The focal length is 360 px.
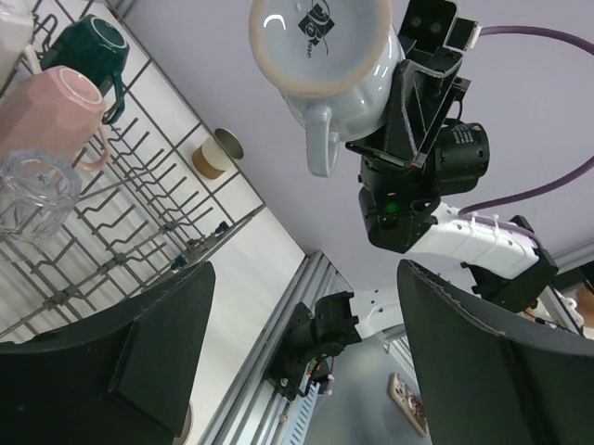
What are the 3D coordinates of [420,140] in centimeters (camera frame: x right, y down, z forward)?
(8.5, -5.9, 25.9)

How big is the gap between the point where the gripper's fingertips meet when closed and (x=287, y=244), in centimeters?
68.7

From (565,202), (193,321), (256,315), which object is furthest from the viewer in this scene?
(565,202)

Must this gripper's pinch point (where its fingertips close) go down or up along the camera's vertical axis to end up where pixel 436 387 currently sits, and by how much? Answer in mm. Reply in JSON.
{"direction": "down", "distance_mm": 28}

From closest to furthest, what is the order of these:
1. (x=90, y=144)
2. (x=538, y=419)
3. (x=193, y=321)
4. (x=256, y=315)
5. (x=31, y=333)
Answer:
(x=538, y=419) < (x=193, y=321) < (x=31, y=333) < (x=90, y=144) < (x=256, y=315)

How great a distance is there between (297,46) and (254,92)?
0.679 meters

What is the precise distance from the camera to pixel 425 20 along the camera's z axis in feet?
0.999

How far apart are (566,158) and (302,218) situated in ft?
1.866

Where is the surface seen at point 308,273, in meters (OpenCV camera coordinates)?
(0.016, 0.116, 0.832)

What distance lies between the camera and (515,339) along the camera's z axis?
68 millimetres

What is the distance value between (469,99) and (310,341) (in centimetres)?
55.0

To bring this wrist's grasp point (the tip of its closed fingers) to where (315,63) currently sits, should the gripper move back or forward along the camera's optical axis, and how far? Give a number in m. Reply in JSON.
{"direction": "forward", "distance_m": 0.022}

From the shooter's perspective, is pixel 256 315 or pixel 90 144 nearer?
pixel 90 144

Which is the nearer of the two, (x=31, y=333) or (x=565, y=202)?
(x=31, y=333)

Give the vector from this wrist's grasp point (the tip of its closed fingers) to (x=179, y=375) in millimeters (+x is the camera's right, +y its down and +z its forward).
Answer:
(-38, 28, -39)

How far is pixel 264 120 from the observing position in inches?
32.67

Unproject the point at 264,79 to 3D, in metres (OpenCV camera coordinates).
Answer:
(-0.083, -0.317, 0.794)

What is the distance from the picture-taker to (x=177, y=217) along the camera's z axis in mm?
608

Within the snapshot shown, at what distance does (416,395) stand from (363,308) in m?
0.492

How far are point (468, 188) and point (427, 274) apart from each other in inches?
11.12

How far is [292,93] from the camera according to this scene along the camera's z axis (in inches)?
6.95

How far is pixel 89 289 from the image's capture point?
41.8 cm

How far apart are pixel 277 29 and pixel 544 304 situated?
62.1cm

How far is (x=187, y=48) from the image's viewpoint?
811mm

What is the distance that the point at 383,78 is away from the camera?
0.650 feet

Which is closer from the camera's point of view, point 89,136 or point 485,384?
point 485,384

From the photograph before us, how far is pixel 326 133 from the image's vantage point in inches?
8.04
